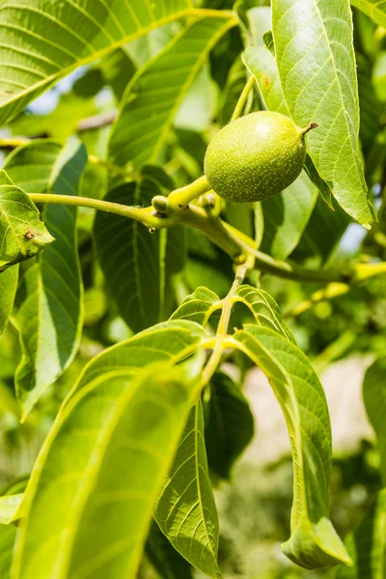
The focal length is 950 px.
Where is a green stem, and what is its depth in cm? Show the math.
Location: (99, 206)
Edges: (28, 193), (159, 219)
Size in pixels = √((159 - 28)² + (219 - 193)²) = 134 px
Real size ≈ 5.3 cm
Depth = focal length · real size / size in pixels = 950 · 5.3 / 134 = 37.6 cm
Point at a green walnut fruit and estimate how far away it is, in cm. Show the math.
Location: (256, 156)
Edges: (209, 181), (316, 124)
Size in pixels = √((316 - 209)² + (181 - 124)²) = 121 px
Real size ≈ 4.5 cm
Depth = focal length · real size / size in pixels = 950 · 4.5 / 121 = 35.3 cm
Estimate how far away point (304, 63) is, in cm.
35.6
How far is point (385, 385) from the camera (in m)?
0.535
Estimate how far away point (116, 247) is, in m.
0.501
